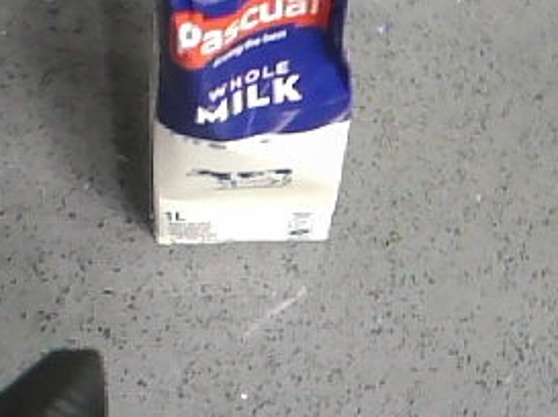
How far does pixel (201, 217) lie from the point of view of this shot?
about 41.9 cm
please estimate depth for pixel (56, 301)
about 43.2 cm
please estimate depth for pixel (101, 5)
about 50.0 cm
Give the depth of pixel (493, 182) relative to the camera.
about 47.0 cm
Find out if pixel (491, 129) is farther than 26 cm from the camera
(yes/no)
yes
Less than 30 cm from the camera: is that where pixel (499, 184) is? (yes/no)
no
